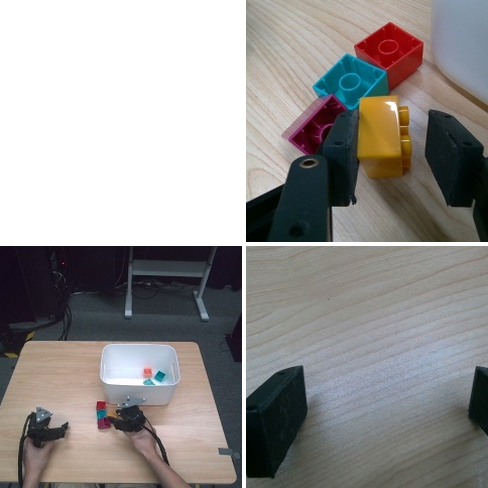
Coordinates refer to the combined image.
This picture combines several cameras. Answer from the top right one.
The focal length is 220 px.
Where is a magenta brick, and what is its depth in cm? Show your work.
Position in the image: (314, 128)
Endpoints: (296, 146), (339, 101)
Size in the image = √((339 - 296)² + (146 - 101)²) = 62 px
Real size ≈ 3.1 cm
Depth = focal length · real size / size in the image = 220 · 3.1 / 62 = 11.0 cm
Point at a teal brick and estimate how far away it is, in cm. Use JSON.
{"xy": [351, 83], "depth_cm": 13.2}
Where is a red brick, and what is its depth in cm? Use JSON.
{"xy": [389, 50], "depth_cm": 14.3}
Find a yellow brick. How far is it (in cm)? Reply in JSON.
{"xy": [384, 133], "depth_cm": 8.4}
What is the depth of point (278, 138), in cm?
14.0
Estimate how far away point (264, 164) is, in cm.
13.2
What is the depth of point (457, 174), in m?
0.073
